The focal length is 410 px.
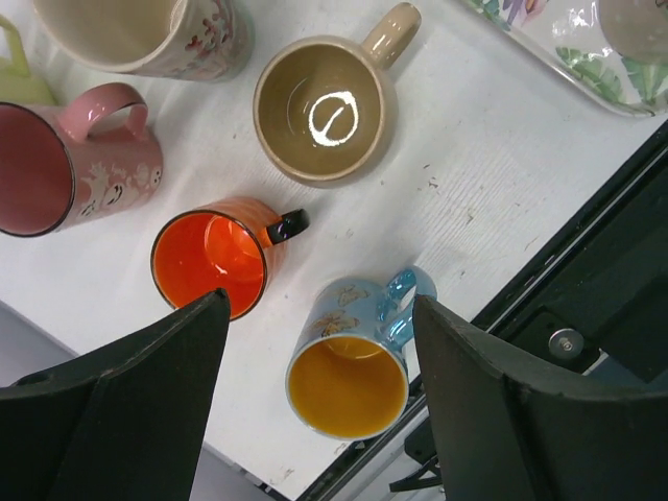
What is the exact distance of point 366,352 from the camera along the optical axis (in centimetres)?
37.4

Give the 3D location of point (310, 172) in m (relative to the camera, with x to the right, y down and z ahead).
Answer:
(-0.014, -0.054, 0.272)

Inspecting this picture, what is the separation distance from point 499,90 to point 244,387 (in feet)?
1.189

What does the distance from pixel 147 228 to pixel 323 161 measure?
18.2cm

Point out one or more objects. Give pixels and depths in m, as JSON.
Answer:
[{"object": "orange mug", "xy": [210, 262], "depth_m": 0.353}, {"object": "pink mug", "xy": [52, 168], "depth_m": 0.269}, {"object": "blue mug", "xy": [350, 360], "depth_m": 0.373}]

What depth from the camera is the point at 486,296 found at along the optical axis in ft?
1.207

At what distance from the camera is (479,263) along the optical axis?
36.0 centimetres

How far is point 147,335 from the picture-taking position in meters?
0.101

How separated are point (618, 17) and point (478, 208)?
0.541 feet

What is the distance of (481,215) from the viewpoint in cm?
34.9

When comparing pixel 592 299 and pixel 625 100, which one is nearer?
pixel 625 100

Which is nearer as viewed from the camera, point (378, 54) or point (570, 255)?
point (378, 54)

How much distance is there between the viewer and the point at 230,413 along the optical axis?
17.16 inches

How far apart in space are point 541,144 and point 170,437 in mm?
336

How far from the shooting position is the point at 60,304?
0.422m

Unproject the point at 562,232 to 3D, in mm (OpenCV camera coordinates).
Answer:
(196, -19, 347)

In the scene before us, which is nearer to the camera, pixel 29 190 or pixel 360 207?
pixel 29 190

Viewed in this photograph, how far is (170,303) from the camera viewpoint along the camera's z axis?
0.308 meters
